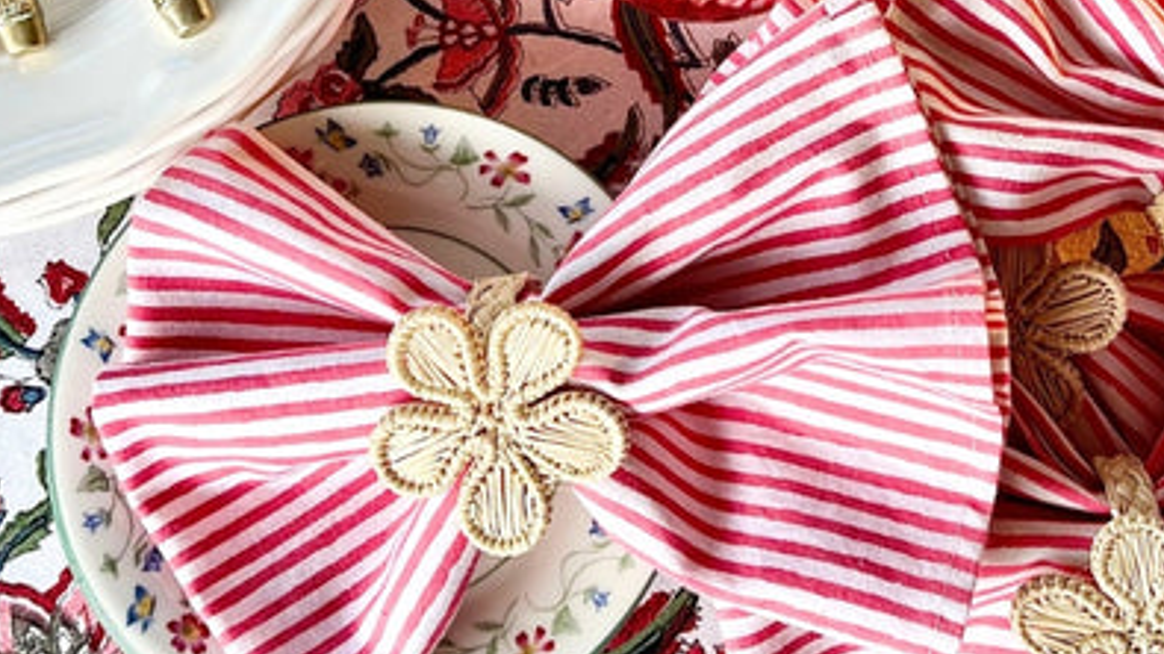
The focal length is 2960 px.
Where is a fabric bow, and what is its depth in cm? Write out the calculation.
Pixel: (617, 378)
Edge pixels: (113, 458), (997, 316)
Span in pixels = √((997 - 113)² + (458 - 316)²) = 895 px
Actual span ≈ 21.4 cm
Distance from the camera = focal length × actual span / span in pixels = 2960 × 21.4 / 895 = 70.8 cm
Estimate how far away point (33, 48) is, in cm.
74.4
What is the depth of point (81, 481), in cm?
72.9
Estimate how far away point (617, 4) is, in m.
0.808
